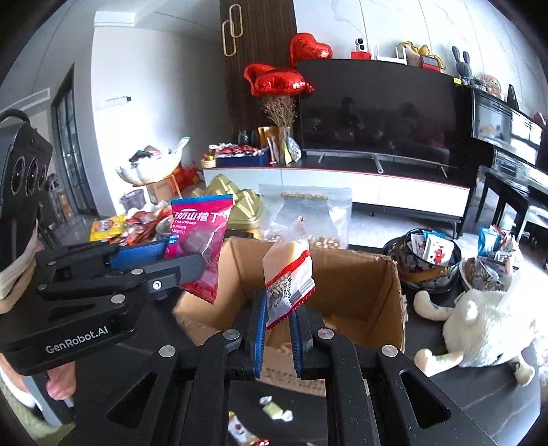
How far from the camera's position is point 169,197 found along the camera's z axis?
7.459ft

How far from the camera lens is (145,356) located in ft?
0.94

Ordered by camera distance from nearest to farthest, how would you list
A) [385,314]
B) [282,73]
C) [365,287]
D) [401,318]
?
1. [401,318]
2. [385,314]
3. [365,287]
4. [282,73]

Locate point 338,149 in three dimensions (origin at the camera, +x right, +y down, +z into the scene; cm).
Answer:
(45.3, -64.6, 143.4)

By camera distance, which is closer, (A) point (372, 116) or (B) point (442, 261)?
(B) point (442, 261)

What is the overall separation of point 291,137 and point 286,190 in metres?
1.19

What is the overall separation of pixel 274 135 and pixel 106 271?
1575 mm

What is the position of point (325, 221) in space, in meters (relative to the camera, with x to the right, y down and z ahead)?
(0.104, -0.031, 0.444)

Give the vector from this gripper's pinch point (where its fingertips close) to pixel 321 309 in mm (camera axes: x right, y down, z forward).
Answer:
(72, 87, 204)

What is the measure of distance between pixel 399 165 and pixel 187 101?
9.249ft

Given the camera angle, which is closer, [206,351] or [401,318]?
[206,351]

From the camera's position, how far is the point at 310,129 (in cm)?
141.3

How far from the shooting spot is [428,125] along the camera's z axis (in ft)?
3.52

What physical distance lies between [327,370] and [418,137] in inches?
65.59

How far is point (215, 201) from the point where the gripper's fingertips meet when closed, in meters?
0.08

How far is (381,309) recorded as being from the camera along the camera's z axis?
25.1cm

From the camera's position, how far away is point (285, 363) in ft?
0.56

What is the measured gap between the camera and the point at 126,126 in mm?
1641

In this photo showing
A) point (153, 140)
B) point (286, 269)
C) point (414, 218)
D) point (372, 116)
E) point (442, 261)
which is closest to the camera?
point (286, 269)

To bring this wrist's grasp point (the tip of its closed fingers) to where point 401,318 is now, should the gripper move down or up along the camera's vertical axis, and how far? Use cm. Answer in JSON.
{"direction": "down", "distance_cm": 4.3}

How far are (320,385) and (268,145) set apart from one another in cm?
158.5

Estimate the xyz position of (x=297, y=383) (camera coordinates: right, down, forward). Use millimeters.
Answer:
(24, 178, 209)

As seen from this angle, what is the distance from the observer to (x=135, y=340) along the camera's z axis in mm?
314

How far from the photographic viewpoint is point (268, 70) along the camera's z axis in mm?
1178

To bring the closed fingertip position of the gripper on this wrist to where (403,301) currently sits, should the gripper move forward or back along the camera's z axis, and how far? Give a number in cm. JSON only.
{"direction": "forward", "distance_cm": 5.2}

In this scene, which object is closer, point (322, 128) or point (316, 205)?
point (316, 205)
